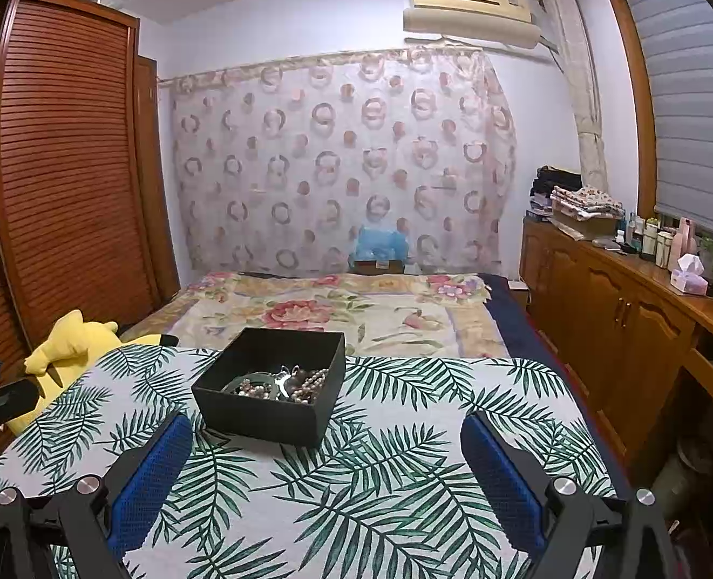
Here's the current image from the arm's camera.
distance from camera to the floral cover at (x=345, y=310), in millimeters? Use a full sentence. The depth of the floral cover at (x=345, y=310) is 1250 millimeters.
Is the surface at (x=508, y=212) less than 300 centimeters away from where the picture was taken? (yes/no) yes
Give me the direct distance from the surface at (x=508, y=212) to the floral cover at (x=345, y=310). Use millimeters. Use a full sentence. A string stretched from the surface at (x=508, y=212) to the floral cover at (x=345, y=310) would measure 1474 millimeters.
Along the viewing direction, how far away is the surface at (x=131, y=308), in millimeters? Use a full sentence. In camera coordinates, the surface at (x=131, y=308) has a depth of 1162 millimeters.
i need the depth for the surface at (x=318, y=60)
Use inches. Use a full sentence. The depth of the surface at (x=318, y=60) is 70.8 inches.
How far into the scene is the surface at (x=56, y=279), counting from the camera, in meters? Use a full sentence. The surface at (x=56, y=279) lies at roughly 0.756 meters from the camera.
